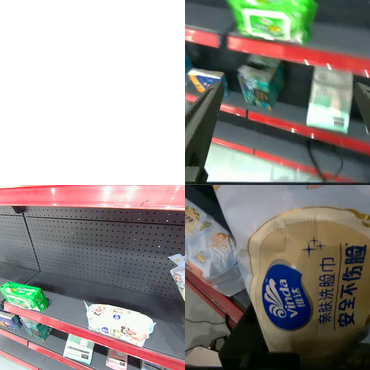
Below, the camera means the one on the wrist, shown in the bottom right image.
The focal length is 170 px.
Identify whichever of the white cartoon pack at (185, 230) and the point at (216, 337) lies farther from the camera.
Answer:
point at (216, 337)
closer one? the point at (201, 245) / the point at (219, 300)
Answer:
point at (201, 245)
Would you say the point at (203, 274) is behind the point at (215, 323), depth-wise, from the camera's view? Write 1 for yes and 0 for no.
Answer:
0
